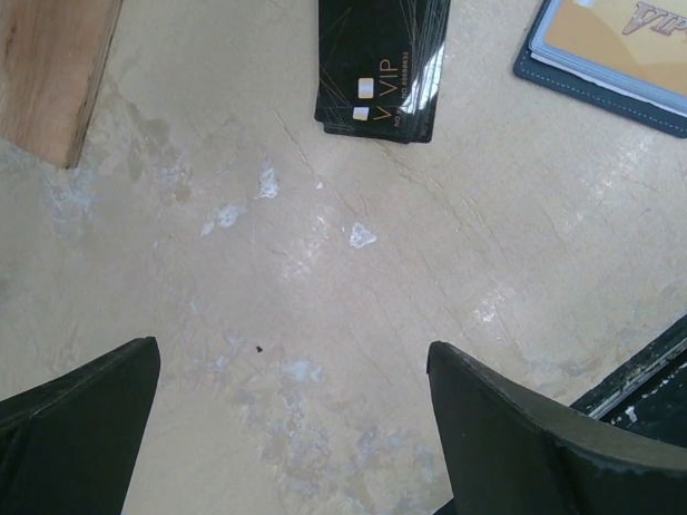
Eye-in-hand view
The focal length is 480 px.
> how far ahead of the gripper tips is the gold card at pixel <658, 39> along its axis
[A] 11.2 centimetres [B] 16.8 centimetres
B
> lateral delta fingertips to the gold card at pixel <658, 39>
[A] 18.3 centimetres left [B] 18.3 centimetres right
B
